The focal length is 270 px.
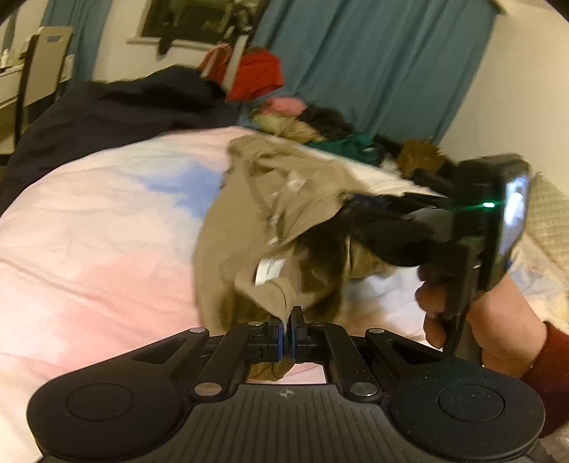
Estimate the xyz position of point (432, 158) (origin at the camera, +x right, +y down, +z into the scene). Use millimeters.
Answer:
(988, -615, 1523)

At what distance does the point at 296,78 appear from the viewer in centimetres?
129.2

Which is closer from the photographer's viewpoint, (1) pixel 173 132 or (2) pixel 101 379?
(2) pixel 101 379

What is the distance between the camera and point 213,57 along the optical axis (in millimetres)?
867

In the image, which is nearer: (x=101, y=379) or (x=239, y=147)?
(x=101, y=379)

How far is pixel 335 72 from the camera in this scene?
52.46 inches

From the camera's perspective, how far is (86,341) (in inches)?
6.02

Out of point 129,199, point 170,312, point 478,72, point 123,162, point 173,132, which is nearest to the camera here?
point 170,312

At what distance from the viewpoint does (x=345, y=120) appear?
143.7 centimetres

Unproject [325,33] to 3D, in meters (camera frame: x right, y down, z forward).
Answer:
(0.221, -1.240, 1.139)

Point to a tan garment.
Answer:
(249, 199)

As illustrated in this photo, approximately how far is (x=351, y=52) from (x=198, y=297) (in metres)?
1.68

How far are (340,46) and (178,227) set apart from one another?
1569mm

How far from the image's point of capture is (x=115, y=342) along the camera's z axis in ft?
0.54

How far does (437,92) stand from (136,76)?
6.795 ft

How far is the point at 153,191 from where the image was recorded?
31.2 cm

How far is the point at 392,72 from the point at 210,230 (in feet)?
5.86

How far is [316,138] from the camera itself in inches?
48.77
